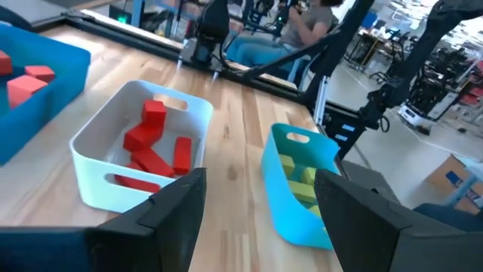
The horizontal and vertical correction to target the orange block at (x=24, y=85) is 28.8 cm to the left and 1.3 cm up.
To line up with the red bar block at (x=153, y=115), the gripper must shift left.
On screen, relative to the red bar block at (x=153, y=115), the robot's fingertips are lower.
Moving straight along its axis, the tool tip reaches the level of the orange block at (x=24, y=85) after 21.3 cm.
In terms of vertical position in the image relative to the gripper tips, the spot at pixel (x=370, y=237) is further down.
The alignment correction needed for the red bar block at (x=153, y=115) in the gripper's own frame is 14.5 cm to the left and 3.8 cm down.
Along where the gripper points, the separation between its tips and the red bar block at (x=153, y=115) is 25.8 cm.
